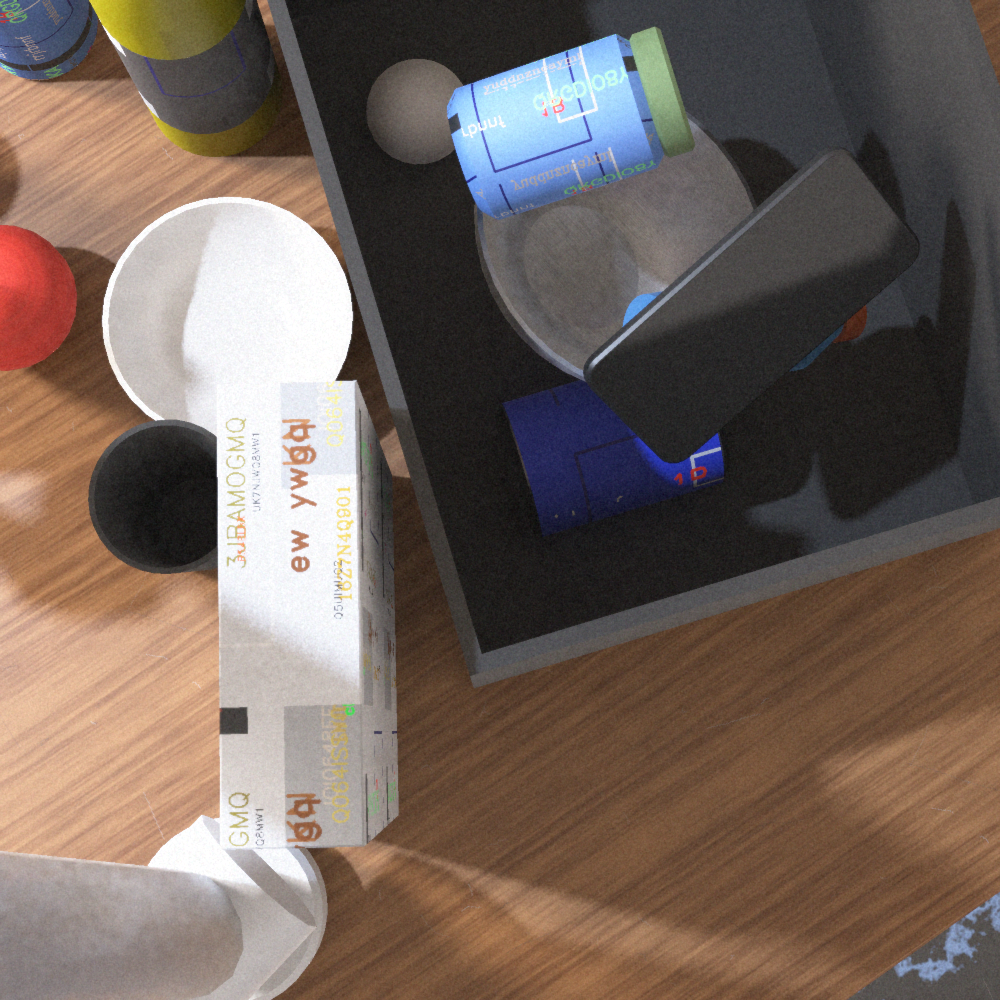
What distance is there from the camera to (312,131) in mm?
804

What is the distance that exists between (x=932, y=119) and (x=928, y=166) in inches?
1.27

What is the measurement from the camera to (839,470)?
100.6 centimetres

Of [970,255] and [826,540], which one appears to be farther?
[826,540]

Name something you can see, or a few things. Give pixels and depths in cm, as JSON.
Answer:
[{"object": "phone", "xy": [753, 306], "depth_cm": 84.5}, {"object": "jar", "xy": [569, 123], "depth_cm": 82.3}]

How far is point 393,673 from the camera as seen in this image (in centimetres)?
96.6

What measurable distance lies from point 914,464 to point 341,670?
1.371ft

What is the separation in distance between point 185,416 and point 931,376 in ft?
1.35

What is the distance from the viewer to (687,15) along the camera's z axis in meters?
1.04

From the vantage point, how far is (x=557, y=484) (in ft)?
3.06

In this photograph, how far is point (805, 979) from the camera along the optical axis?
974 millimetres

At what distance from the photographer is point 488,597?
3.267 ft

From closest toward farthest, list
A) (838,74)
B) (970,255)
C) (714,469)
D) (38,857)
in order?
(38,857) → (970,255) → (714,469) → (838,74)

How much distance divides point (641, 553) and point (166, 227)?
0.31 m

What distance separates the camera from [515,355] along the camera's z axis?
1013 millimetres

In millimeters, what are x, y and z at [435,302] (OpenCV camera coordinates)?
(-36, -110, 1016)

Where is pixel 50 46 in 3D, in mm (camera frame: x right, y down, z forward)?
(-244, -247, 991)

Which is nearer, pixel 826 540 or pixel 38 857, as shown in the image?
pixel 38 857
